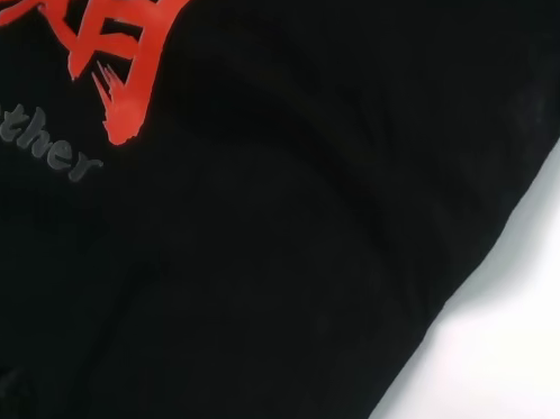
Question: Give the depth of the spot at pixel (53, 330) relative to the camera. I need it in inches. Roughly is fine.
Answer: around 9 in

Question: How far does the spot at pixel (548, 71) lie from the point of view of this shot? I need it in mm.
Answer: around 194 mm

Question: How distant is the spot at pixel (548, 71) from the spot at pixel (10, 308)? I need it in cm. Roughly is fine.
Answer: around 18 cm

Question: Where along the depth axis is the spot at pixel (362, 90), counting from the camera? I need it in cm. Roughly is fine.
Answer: around 20 cm

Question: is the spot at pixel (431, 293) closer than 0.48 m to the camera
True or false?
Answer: true

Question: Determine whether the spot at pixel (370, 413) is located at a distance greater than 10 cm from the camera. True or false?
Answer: true

